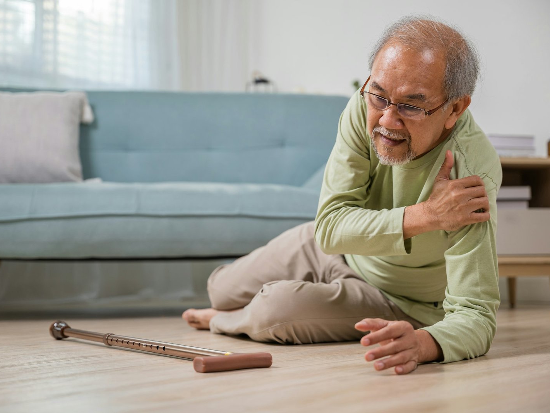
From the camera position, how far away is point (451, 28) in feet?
3.83

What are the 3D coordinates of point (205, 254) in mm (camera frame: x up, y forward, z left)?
(-168, 2043, 243)

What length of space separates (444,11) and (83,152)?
2088mm

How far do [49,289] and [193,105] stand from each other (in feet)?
3.85

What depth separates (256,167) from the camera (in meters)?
2.66

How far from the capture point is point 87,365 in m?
1.10

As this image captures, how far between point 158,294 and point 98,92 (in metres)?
1.08

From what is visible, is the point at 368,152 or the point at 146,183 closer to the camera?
the point at 368,152

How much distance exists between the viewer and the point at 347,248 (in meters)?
1.23

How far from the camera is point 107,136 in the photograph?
2.64 m

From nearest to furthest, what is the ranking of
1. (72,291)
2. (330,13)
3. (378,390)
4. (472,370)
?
(378,390) < (472,370) < (72,291) < (330,13)

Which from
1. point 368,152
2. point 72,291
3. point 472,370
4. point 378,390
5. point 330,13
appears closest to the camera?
point 378,390

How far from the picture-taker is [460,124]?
126 cm

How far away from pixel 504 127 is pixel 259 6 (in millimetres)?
1773

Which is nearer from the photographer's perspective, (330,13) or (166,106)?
(166,106)

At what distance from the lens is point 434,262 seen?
1337mm

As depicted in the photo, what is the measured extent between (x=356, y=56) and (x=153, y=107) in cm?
144

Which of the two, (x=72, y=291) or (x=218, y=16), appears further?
(x=218, y=16)

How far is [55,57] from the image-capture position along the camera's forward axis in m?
3.18

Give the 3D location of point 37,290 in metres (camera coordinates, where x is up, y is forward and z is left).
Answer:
(-0.42, 2.87, 1.18)

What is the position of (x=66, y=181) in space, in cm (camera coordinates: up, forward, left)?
(11, 241, 87)

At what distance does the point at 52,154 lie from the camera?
7.87 feet

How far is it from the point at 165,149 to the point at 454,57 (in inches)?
69.1
